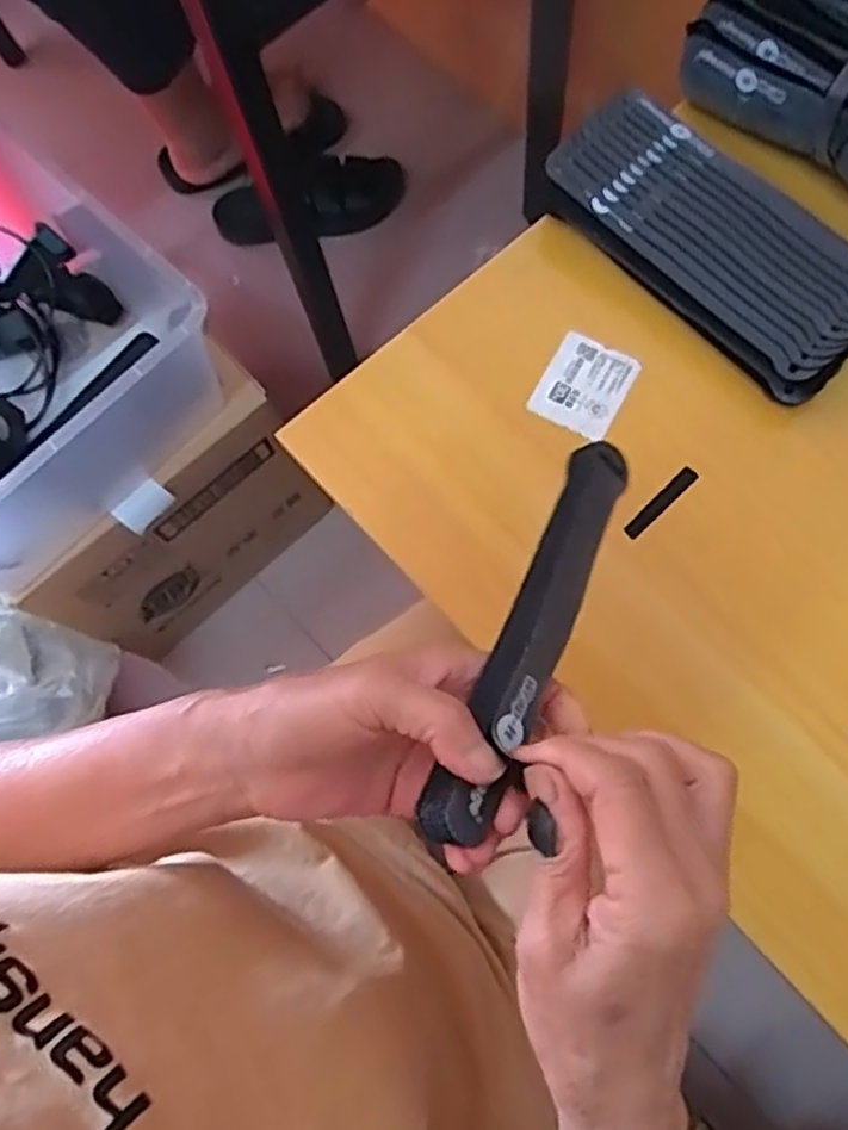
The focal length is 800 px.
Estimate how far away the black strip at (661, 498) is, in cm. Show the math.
Edges: (694, 469), (627, 536)
True size ≈ 5.4 cm
Size in pixels = √((694 − 627)² + (536 − 469)²) = 95 px
Depth = focal length × true size / size in pixels = 800 × 5.4 / 95 = 45.5 cm
